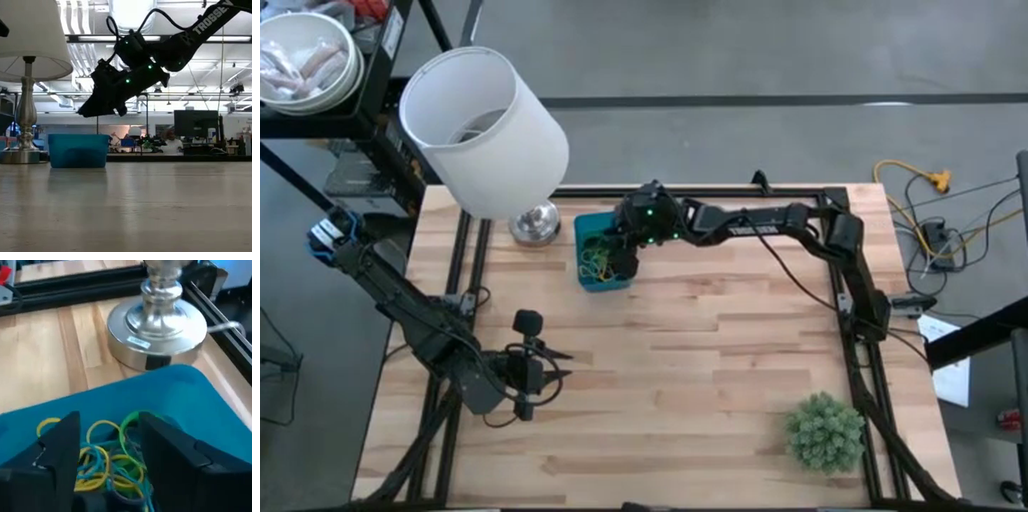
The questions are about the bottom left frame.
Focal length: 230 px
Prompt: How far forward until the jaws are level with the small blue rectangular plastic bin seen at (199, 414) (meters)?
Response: 0.084 meters

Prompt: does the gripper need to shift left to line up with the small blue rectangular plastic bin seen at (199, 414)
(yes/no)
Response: No

